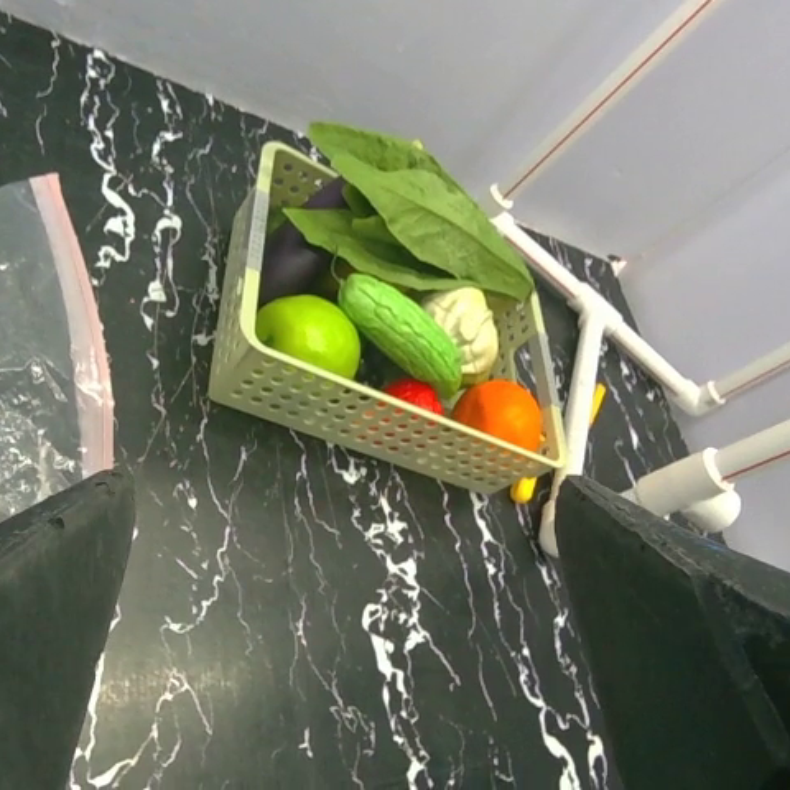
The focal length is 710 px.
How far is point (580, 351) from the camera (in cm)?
80.8
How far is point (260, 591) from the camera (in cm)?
45.7
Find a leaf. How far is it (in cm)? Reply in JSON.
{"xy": [382, 259], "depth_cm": 54.3}
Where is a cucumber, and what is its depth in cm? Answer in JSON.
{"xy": [382, 311], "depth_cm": 51.6}
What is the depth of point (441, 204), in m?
0.539
